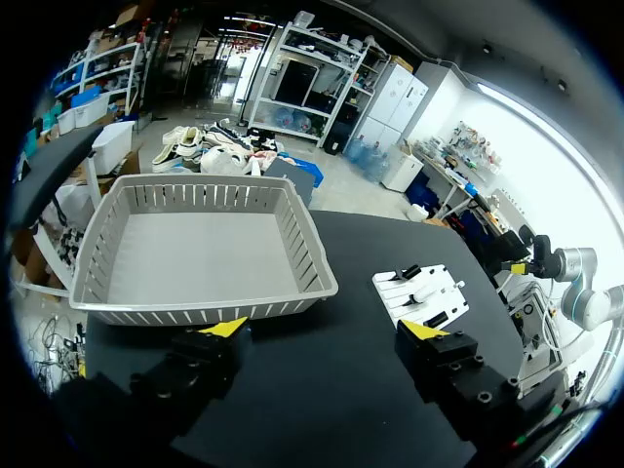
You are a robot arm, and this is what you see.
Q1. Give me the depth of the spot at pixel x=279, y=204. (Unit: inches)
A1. 15.5 in.

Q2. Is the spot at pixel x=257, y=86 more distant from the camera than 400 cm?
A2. No

